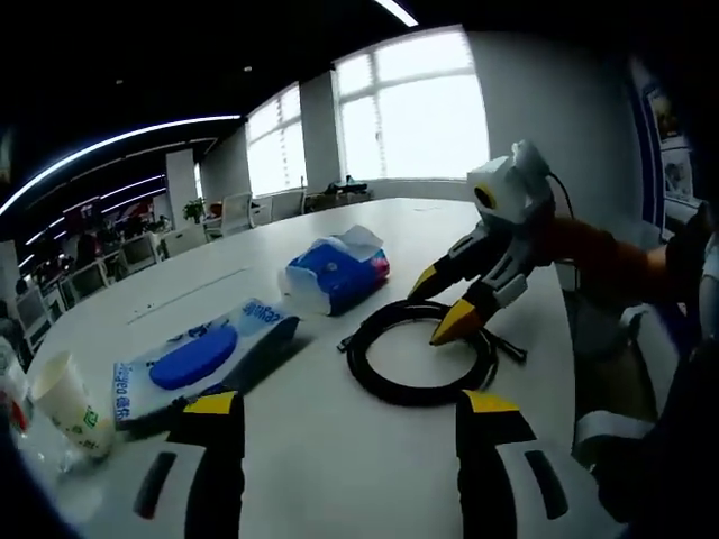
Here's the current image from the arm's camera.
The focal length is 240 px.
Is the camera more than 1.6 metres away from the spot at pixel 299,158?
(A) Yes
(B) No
(A)
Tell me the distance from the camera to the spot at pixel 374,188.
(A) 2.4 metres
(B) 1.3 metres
(A)
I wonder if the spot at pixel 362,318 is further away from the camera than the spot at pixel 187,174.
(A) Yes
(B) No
(B)
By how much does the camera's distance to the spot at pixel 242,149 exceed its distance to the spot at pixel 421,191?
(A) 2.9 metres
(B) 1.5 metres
(B)
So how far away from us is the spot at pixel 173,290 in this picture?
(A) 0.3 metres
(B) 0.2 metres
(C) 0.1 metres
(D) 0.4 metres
(D)
